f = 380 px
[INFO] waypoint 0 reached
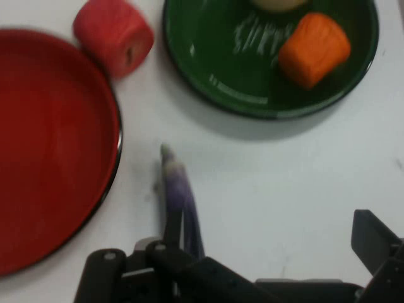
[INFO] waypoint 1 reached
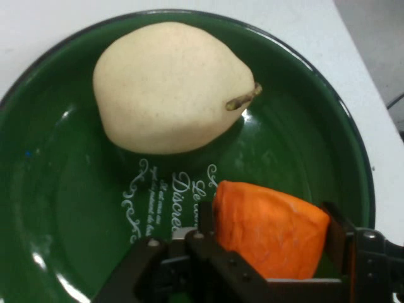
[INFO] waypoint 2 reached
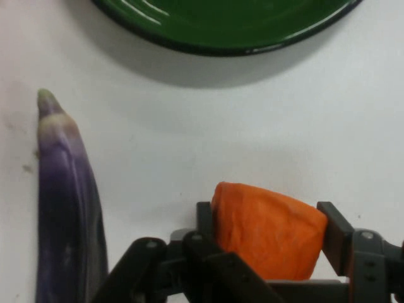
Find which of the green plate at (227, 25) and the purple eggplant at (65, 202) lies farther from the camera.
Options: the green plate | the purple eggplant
the green plate
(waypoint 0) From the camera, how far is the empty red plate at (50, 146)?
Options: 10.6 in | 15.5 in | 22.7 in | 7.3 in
15.5 in
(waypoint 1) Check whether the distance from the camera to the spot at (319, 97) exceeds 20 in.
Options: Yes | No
No
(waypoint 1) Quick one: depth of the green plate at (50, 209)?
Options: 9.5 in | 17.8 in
9.5 in
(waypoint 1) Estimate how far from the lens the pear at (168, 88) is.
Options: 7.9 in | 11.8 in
7.9 in
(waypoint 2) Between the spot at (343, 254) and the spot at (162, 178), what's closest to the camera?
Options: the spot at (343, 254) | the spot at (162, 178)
the spot at (343, 254)
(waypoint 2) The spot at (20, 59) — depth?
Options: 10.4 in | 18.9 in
10.4 in
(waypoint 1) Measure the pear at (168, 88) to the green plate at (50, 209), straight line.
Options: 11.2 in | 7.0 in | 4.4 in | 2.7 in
4.4 in
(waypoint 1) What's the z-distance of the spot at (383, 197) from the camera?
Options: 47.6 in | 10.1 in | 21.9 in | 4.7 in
10.1 in
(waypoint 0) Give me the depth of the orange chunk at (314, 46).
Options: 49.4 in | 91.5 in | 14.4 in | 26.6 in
14.4 in
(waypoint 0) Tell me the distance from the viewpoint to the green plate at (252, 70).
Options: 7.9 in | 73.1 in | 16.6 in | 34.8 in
16.6 in
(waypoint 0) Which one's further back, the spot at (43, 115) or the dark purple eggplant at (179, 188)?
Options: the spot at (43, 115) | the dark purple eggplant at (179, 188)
the spot at (43, 115)
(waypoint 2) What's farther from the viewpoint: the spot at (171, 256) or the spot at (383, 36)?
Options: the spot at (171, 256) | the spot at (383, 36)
the spot at (383, 36)
